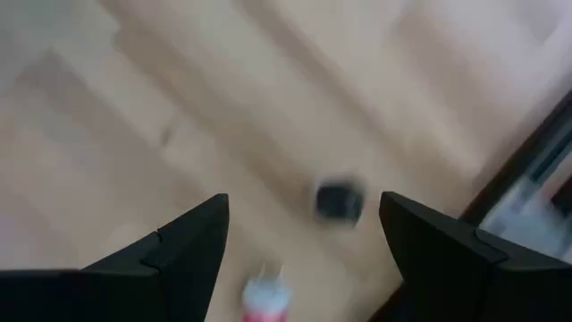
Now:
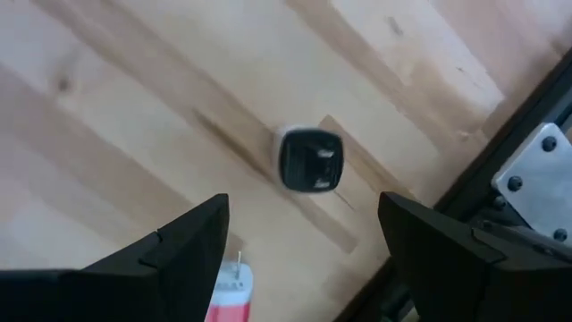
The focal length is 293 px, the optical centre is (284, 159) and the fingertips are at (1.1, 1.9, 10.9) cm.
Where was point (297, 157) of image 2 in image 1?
[329, 200]
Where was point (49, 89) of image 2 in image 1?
[157, 142]
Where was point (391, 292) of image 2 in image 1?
[400, 316]
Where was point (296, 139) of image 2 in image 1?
[328, 189]
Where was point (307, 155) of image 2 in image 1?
[337, 198]
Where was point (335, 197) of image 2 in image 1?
[355, 234]
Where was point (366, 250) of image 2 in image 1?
[379, 280]
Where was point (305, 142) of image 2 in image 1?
[335, 191]
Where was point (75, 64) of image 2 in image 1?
[175, 126]
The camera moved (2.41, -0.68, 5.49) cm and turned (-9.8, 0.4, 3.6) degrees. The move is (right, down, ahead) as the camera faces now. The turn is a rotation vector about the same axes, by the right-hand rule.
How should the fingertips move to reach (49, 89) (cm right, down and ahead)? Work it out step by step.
Match in image 1: (157, 142)
Lens distortion: small
Without the rotation = (157, 142) rotated by (9.8, -0.4, -3.6) degrees = (149, 99)
Shift in x = 149 - 49 = 100 px
Pixels from centre = 149 - 284 = -135 px
Depth = (focal length · move right - pixels from centre · move ahead) / shift = (293 · 2.41 - (-135) · 5.49) / 100 = (706.13 - (-741.15)) / 100 = 1447.28 / 100 = 14.5 cm
Right of the camera ≈ -11.8 cm
Down from the camera ≈ -3.5 cm
From the fingertips = (right, down, depth) - fingertips = (-11.8, -3.5, 14.5) - (1.1, 1.9, 10.9) = (-12.9, -5.4, 3.6) cm
Would closing now pinch that exact spot? no
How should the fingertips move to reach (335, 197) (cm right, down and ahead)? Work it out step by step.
Match in image 1: (355, 234)
Lens distortion: small
Without the rotation = (355, 234) rotated by (9.8, -0.4, -3.6) degrees = (354, 178)
Shift in x = 354 - 335 = 19 px
Pixels from centre = 354 - 284 = 70 px
Depth = (focal length · move right - pixels from centre · move ahead) / shift = (293 · 2.41 - 70 · 5.49) / 19 = (706.13 - 384.3) / 19 = 321.83 / 19 = 16.9 cm
Right of the camera = (x - centre x) · depth / focal length = (335 - 284) · 16.9 / 293 = 2.9 cm
Down from the camera = (y - centre y) · depth / focal length = (197 - 159) · 16.9 / 293 = 2.2 cm
From the fingertips = (right, down, depth) - fingertips = (2.9, 2.2, 16.9) - (1.1, 1.9, 10.9) = (1.8, 0.3, 6.0) cm
Would closing now pinch that exact spot? no
